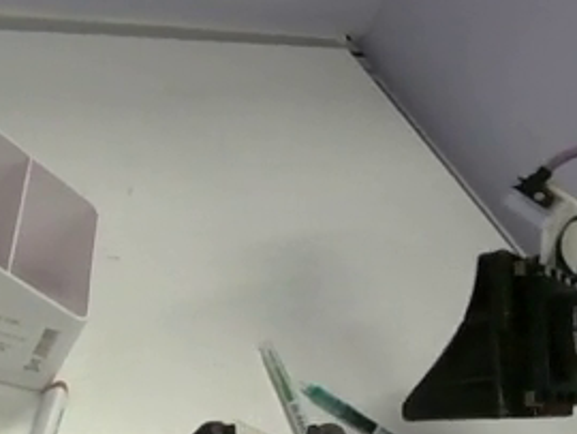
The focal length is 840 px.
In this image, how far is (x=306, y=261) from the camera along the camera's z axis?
0.689 metres

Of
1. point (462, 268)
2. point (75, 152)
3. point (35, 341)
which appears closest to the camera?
point (35, 341)

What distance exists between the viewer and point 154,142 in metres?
0.701

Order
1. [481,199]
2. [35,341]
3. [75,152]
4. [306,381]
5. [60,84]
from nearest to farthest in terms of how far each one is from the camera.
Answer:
1. [35,341]
2. [306,381]
3. [75,152]
4. [60,84]
5. [481,199]

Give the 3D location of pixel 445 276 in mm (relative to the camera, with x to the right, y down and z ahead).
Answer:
(146, 56, 777)

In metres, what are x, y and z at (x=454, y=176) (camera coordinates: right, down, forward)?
(0.185, -0.043, 0.951)

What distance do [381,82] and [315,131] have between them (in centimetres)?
22.0

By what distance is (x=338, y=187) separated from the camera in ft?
2.599

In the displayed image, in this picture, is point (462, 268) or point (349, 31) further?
point (349, 31)

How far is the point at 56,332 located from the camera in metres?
0.443

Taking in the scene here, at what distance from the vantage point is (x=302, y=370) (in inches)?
23.45

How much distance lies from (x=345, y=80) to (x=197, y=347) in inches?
18.42

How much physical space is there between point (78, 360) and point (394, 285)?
1.023 ft

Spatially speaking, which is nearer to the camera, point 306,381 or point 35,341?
point 35,341

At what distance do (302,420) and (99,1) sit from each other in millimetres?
455

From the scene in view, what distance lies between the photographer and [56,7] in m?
0.787

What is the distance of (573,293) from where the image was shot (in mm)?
473

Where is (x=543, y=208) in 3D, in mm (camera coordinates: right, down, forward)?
(160, -5, 527)

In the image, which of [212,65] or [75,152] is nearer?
[75,152]

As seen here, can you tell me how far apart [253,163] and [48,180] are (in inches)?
11.17

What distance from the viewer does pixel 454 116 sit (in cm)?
98.8

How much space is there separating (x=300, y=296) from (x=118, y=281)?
150 mm

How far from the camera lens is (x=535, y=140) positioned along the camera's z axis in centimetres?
91.7
